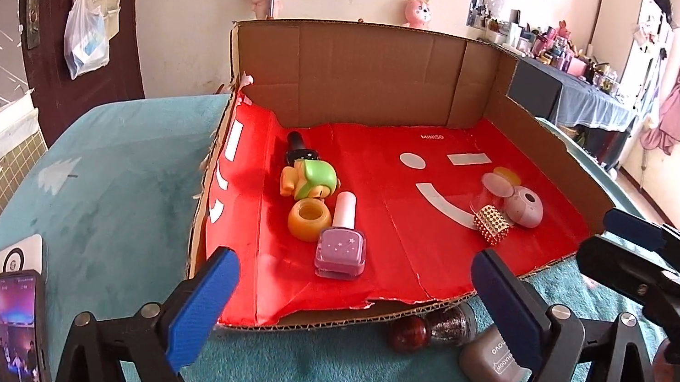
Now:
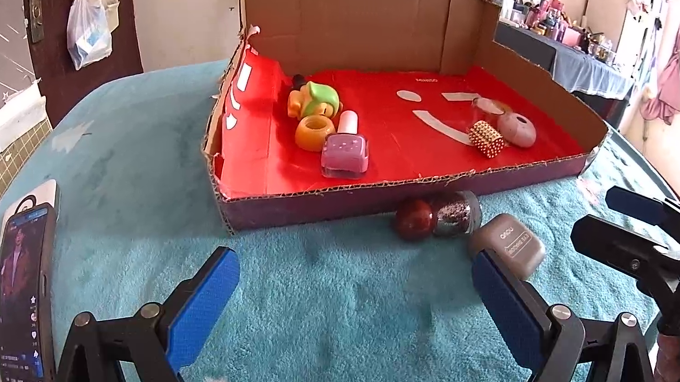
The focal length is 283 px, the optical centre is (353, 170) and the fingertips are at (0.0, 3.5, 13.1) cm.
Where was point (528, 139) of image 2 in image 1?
[535, 220]
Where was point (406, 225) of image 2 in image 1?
[399, 339]
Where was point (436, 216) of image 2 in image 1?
[430, 331]
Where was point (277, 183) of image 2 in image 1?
[267, 289]
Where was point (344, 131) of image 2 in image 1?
[341, 222]
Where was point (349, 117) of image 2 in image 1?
[347, 201]
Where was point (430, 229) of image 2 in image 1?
[423, 344]
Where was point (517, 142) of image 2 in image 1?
[523, 224]
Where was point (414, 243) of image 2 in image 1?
[406, 354]
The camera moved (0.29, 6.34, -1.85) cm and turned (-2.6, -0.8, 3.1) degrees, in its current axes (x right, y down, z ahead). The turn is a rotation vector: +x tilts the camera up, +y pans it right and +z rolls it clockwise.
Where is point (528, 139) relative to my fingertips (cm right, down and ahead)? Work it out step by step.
Match in image 1: (535, 220)
Lens distortion: too large to triangulate
Depth by eye ≈ 26.1 cm
Right of the camera ≈ 18.8 cm
Down from the camera ≈ -3.3 cm
Offset = (right, down, depth) - fingertips = (18.8, -3.3, 26.1) - (0.0, 3.5, 13.1) = (18.8, -6.8, 13.0) cm
Between the fingers? no
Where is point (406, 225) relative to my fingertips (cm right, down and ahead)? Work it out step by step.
Match in image 1: (399, 339)
Lens distortion: too large to triangulate
Depth by eye ≈ 17.2 cm
Right of the camera = (x - centre x) * depth / focal length = (406 - 353) * 17.2 / 283 = 3.2 cm
Down from the camera = (y - centre y) * depth / focal length = (225 - 170) * 17.2 / 283 = 3.3 cm
Offset = (right, down, depth) - fingertips = (3.2, 3.3, 17.2) - (0.0, 3.5, 13.1) = (3.2, -0.2, 4.1) cm
Between the fingers? no
